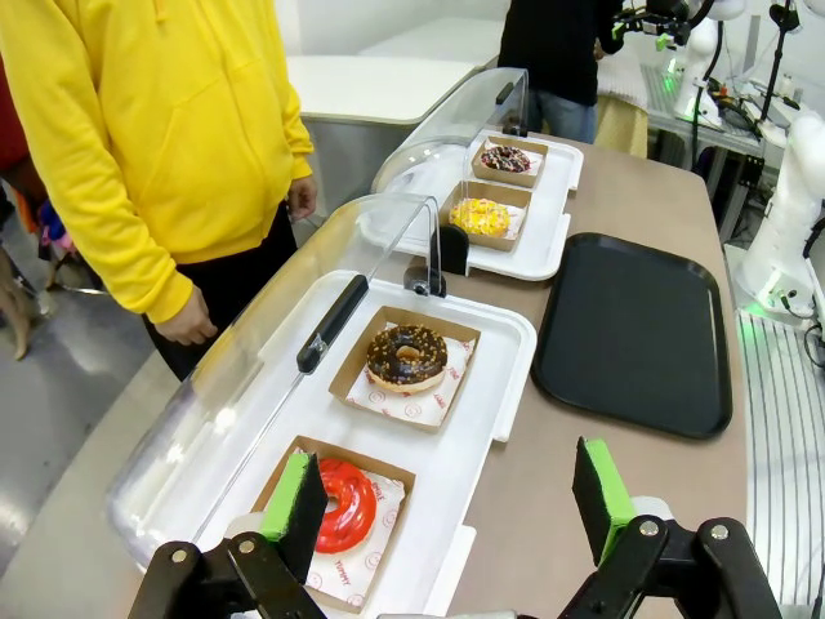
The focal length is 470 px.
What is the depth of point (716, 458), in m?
0.440
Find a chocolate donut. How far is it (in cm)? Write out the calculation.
Position in the image: (405, 355)
Endpoints: (368, 359), (446, 359)
Span in the image = 446 - 368 = 78 px
Actual span: about 8.9 cm
Distance = focal length * actual span / span in the image = 470 * 8.9 / 78 = 53.6 cm
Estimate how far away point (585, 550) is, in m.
0.386
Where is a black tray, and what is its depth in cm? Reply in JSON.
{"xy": [632, 351], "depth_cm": 55.9}
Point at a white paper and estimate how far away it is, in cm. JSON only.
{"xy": [426, 409], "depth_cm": 50.4}
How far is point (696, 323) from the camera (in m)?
0.591
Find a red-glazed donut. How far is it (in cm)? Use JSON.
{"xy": [344, 528], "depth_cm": 38.3}
